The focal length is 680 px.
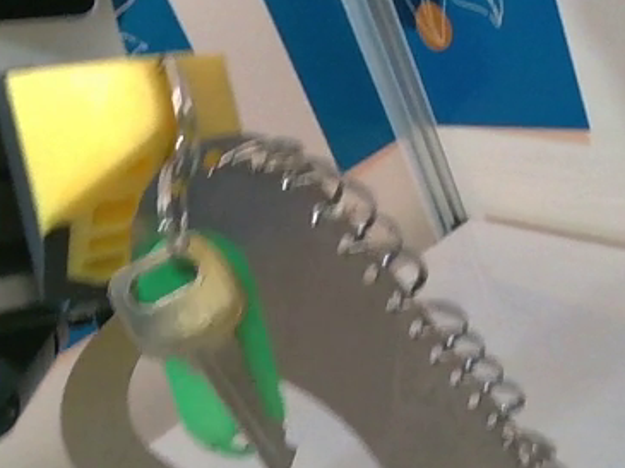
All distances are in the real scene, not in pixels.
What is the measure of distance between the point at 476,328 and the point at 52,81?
633 millimetres

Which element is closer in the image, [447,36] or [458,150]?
[447,36]

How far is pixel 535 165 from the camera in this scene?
80.6cm

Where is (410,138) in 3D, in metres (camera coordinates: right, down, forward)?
(0.132, -0.130, 0.935)

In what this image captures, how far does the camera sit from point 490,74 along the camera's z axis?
2.580 ft

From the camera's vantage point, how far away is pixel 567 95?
0.71 metres

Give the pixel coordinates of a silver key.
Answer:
[177, 297]

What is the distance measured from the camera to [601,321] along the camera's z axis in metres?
0.64

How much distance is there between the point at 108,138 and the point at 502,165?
77.8 centimetres

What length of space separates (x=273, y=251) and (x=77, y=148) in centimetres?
4.4

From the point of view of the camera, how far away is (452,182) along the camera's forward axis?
962 millimetres

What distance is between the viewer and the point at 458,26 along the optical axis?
0.79m

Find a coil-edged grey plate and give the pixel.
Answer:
(362, 369)

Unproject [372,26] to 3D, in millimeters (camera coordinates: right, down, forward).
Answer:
(75, -262, 871)

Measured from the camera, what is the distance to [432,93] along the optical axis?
897 mm

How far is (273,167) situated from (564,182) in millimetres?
718

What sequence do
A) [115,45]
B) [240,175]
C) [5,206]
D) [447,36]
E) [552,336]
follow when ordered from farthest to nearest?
[447,36] → [552,336] → [115,45] → [5,206] → [240,175]

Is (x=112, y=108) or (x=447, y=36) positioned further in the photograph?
(x=447, y=36)

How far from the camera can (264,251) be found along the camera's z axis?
12.6cm
